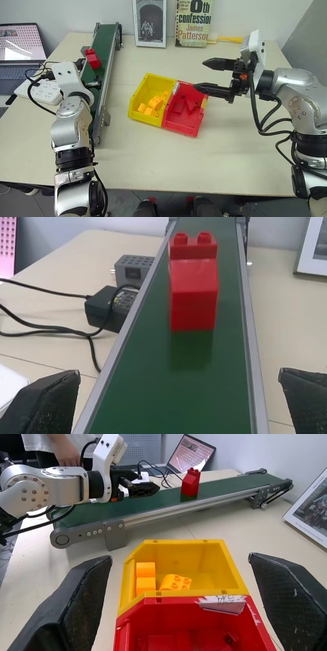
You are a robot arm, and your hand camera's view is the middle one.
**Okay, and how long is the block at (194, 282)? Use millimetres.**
~64mm

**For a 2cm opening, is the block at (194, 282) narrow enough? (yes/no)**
No

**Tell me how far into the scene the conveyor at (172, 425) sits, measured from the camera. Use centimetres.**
~15.0cm

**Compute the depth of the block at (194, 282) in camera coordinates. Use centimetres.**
~19.3cm

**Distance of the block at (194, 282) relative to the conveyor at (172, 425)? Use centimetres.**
~9.6cm

